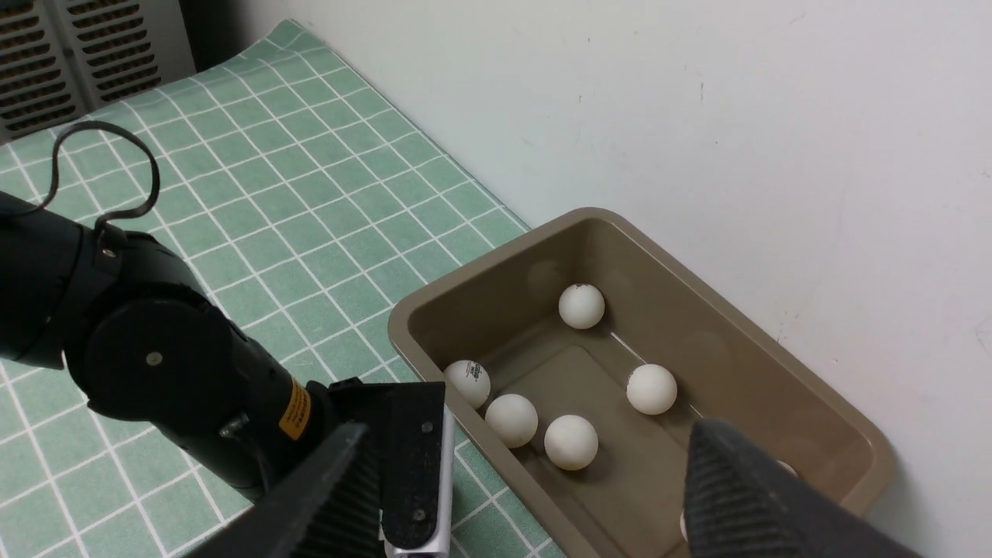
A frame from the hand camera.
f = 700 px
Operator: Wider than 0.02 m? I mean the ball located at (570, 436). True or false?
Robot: True.
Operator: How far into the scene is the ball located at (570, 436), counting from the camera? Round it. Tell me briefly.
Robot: Seen from the camera, the ball located at (570, 436) lies at a depth of 0.53 m.
